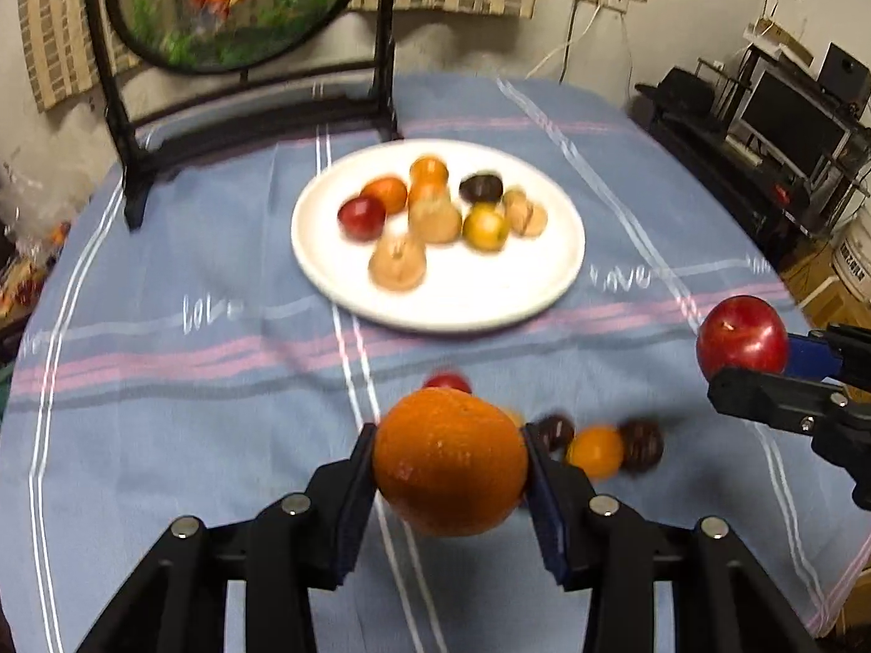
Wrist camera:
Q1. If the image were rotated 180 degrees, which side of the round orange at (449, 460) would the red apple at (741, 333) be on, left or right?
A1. Left

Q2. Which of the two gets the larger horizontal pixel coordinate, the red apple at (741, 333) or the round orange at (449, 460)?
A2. The red apple

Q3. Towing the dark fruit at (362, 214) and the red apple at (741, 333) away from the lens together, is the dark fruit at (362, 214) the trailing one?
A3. No

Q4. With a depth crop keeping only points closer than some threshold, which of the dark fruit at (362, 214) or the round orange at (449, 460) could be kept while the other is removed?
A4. The round orange

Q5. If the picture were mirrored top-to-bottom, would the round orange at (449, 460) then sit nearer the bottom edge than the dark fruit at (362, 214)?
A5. No

